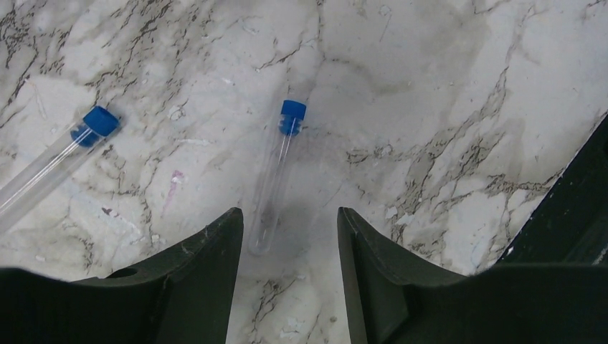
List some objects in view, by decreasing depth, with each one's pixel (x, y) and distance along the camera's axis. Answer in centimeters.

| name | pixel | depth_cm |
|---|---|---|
| clear test tube | [268, 203] | 17.5 |
| clear test tube | [57, 163] | 15.2 |

